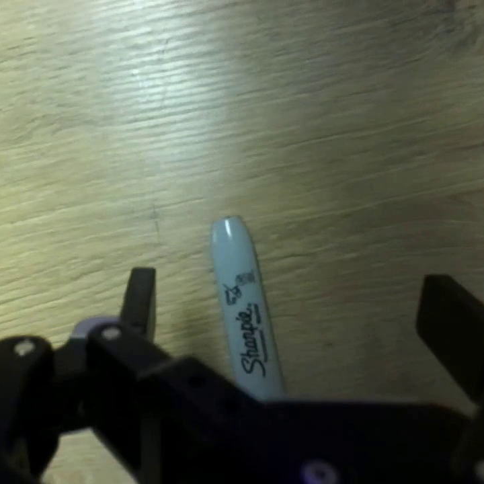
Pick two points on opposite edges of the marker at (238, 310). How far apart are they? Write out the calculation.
True size: about 2.0 cm
Edge pixels: (223, 314), (266, 305)
Apparent size = sqrt((266 - 223)^2 + (314 - 305)^2) = 44 px
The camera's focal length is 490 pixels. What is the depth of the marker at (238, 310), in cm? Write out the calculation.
Depth = focal length * true size / apparent size = 490 * 2.0 / 44 = 22.3 cm
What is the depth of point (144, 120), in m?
0.236
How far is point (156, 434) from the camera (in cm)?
9.9
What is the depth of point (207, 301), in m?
0.239
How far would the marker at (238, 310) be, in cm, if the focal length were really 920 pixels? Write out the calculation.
Depth = focal length * true size / apparent size = 920 * 2.0 / 44 = 41.8 cm
